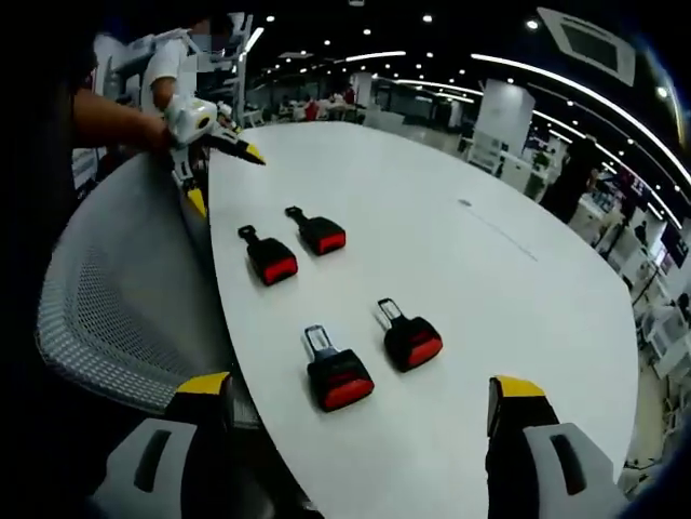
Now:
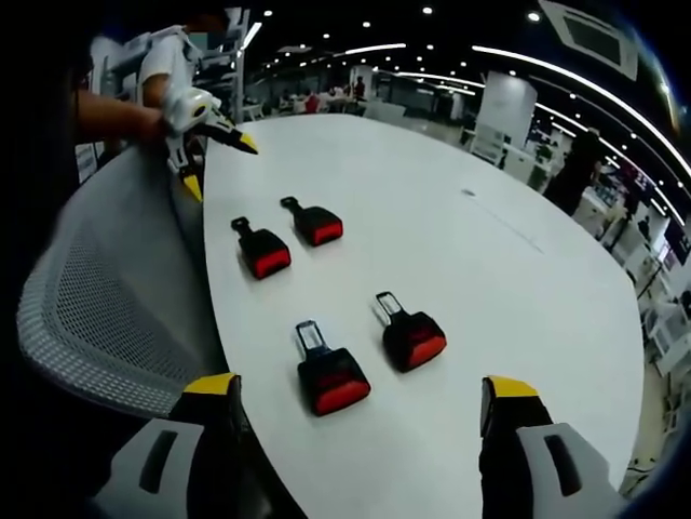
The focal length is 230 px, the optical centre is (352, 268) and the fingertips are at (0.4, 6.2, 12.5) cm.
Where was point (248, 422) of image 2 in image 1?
[260, 419]
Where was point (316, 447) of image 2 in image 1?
[325, 440]
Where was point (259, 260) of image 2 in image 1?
[267, 267]
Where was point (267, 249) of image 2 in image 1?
[274, 257]
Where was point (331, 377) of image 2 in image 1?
[338, 376]
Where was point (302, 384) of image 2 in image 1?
[311, 382]
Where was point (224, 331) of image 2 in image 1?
[234, 334]
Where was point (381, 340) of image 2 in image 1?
[383, 342]
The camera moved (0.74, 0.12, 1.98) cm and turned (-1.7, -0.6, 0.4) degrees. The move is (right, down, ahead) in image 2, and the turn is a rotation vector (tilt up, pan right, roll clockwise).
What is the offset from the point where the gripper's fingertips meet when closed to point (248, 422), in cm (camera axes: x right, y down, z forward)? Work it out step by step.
Match in image 1: (260, 419)
Lens distortion: too large to triangulate
Depth: about 14.8 cm
Right of the camera: about -8.7 cm
Down from the camera: about 13.0 cm
Offset = (right, down, depth) - fingertips = (-8.7, 13.0, 14.8) - (0.4, 6.2, 12.5) = (-9.1, 6.8, 2.3) cm
Between the fingers? no
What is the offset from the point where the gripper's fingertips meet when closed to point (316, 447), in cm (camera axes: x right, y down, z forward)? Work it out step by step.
Match in image 1: (325, 440)
Lens distortion: too large to triangulate
Depth: about 14.1 cm
Right of the camera: about -2.8 cm
Down from the camera: about 14.2 cm
Offset = (right, down, depth) - fingertips = (-2.8, 14.2, 14.1) - (0.4, 6.2, 12.5) = (-3.2, 8.0, 1.6) cm
Between the fingers? no
